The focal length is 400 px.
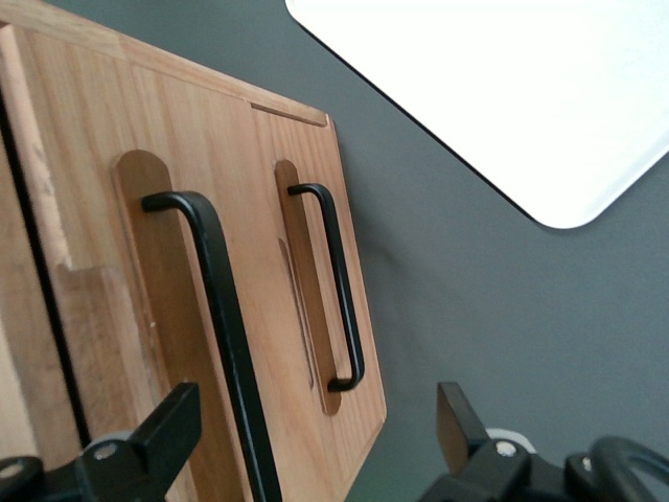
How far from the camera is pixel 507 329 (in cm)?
39.3

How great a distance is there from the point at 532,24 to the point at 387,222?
0.709 feet

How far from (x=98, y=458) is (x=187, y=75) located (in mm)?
196

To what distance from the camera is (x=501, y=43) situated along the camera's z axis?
0.35 m

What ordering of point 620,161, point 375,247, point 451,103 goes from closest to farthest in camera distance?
point 620,161
point 451,103
point 375,247

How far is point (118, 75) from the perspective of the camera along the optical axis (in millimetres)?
179

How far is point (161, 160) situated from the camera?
0.19 meters

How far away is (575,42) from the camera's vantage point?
332mm

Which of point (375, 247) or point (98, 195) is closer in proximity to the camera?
point (98, 195)

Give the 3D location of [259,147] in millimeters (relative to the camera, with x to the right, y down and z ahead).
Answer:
(-55, -72, 281)

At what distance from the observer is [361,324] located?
42.2 centimetres

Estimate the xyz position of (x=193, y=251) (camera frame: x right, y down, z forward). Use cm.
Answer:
(-7.4, 0.0, 20.5)

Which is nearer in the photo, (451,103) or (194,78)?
(194,78)

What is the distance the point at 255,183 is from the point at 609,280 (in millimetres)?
314

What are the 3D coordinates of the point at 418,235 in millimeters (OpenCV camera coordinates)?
(81, -16, 412)

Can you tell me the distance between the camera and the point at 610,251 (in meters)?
0.35

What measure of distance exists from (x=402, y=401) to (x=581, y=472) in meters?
0.38

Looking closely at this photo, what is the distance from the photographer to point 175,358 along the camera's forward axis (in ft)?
0.60

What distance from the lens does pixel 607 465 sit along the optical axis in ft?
0.28

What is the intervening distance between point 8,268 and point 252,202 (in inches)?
5.60

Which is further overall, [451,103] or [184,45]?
[184,45]

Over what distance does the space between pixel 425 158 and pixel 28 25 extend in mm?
320

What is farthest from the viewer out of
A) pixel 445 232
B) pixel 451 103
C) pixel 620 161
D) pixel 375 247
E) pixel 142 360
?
pixel 375 247
